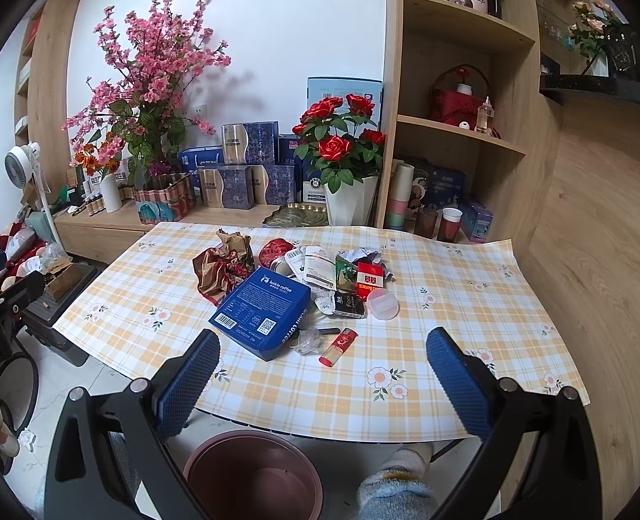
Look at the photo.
| far object the spot at column 423, row 99 vs the spot at column 416, row 400 | The spot at column 423, row 99. |
| d(the spot at column 407, row 152, the spot at column 257, row 457) | 109.9 cm. |
| 3D distance between the spot at column 503, row 268 and the spot at column 387, row 327 | 47.1 cm. |
| shallower of the spot at column 387, row 327 and the spot at column 132, row 204 | The spot at column 387, row 327. |
